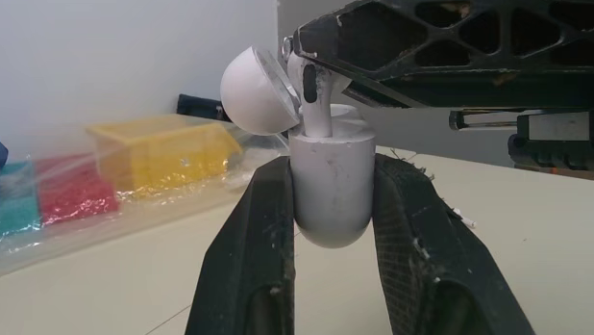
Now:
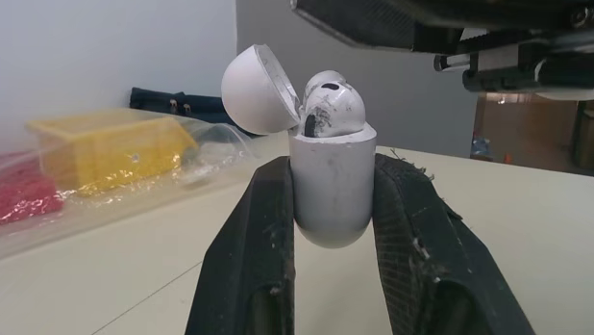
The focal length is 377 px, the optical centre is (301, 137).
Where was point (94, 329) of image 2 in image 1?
[160, 321]
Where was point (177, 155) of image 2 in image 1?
[225, 160]
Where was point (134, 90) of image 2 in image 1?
[181, 96]
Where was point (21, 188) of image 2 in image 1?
[85, 188]
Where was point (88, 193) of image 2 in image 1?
[145, 195]
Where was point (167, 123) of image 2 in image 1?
[215, 129]
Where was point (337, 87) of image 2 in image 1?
moved
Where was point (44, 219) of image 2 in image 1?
[106, 218]
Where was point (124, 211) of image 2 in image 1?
[178, 212]
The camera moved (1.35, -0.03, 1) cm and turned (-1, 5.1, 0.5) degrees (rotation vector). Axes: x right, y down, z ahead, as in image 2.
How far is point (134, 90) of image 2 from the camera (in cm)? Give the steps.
Same point in image 1: (181, 96)
Lens distortion: small
With the camera's turn undone = (181, 96) rotated by (1, -5.1, -0.5) degrees = (142, 89)
Parallax in x = 142 - 134 = 8 px, too small to triangulate
Depth by eye ≈ 68.4 cm
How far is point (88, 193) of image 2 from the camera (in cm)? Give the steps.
Same point in image 1: (145, 195)
Lens distortion: small
With the camera's turn undone = (145, 195) rotated by (1, -5.1, -0.5) degrees = (105, 192)
Parallax in x = 105 - 88 = 17 px
Pixels from centre = 105 - 301 = -196 px
Depth = (focal length · move right - pixels from centre · move ahead) / parallax = (377 · 1.35 - (-196) · 1) / 17 = (508.95 - (-196)) / 17 = 704.95 / 17 = 41.5 cm
